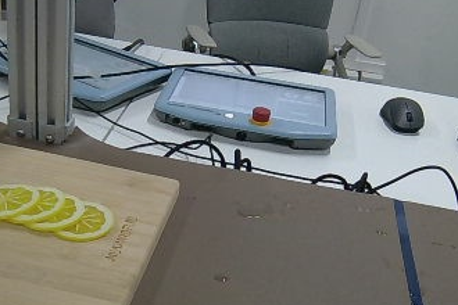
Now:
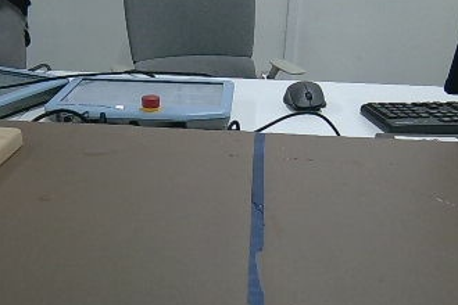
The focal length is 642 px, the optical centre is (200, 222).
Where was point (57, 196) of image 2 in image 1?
[230, 275]
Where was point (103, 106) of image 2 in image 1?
[212, 111]
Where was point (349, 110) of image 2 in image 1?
[446, 134]
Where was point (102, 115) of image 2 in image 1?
[213, 124]
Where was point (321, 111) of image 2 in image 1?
[419, 133]
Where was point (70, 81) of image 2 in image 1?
[173, 71]
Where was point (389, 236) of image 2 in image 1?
out of view
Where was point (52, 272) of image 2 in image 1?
out of view
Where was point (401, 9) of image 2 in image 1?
out of view
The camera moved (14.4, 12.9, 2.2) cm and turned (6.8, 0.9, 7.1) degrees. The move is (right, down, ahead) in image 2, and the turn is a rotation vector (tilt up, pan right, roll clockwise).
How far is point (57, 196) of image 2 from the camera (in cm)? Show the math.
Match in image 1: (230, 275)
Lens distortion: small
Corrected for the turn = (230, 275) rotated by (-6.8, -0.9, -7.1) degrees = (232, 349)
Shift in x = 232 - 57 = 175 px
Pixels from centre = 232 - 200 = 32 px
Depth = (focal length * move right - pixels from centre * move ahead) / shift = (642 * 14.4 - 32 * 2.2) / 175 = (9244.8 - 70.4) / 175 = 9174.4 / 175 = 52.4 cm
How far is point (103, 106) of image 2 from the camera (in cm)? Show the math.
Match in image 1: (212, 111)
Lens distortion: small
Corrected for the turn = (212, 111) rotated by (-6.8, -0.9, -7.1) degrees = (193, 188)
Shift in x = 193 - 103 = 90 px
Pixels from centre = 193 - 200 = -7 px
Depth = (focal length * move right - pixels from centre * move ahead) / shift = (642 * 14.4 - (-7) * 2.2) / 90 = (9244.8 - (-15.4)) / 90 = 9260.2 / 90 = 102.9 cm
